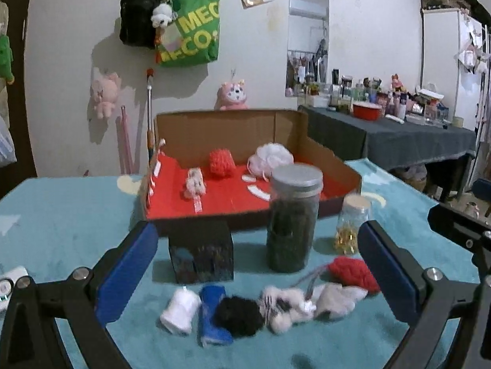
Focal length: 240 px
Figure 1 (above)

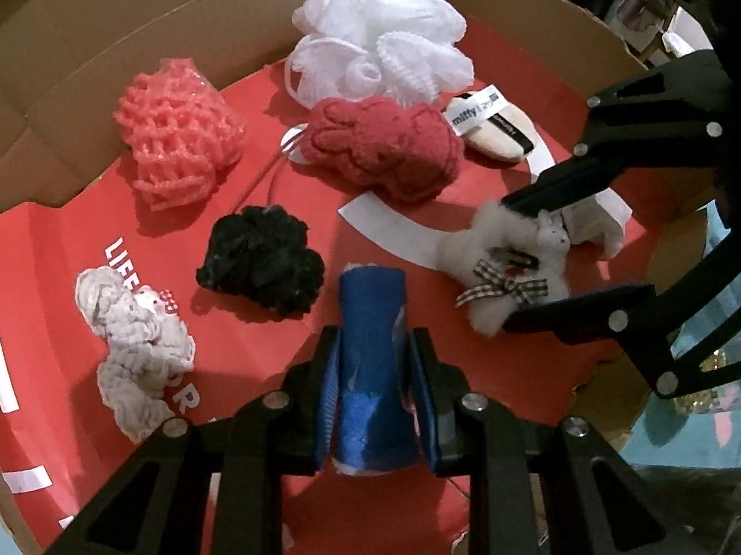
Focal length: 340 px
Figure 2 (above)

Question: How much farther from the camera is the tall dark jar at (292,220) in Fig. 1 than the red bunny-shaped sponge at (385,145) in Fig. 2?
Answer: 4.4in.

